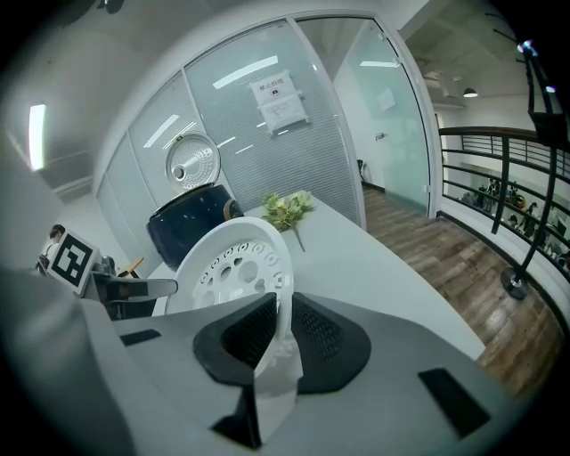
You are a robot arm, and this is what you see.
Which of the two, pixel <323, 191> or pixel <303, 229>, is further from the camera? pixel <323, 191>
So how far is pixel <303, 229> from pixel <288, 138> in centimetres? 93.2
I need to know: is pixel <183, 184> nearer the camera than pixel <365, 187> is? Yes.
Find the distance between pixel <288, 138> and the camera. Use centimetres. 97.9
How far back from the lens is pixel <401, 196> in centimetres? 155.7
Range to pixel <270, 157> in centimetres? 105.6
Please estimate how far pixel <401, 196> lies from pixel <270, 157>. Use centimetres. 188.9
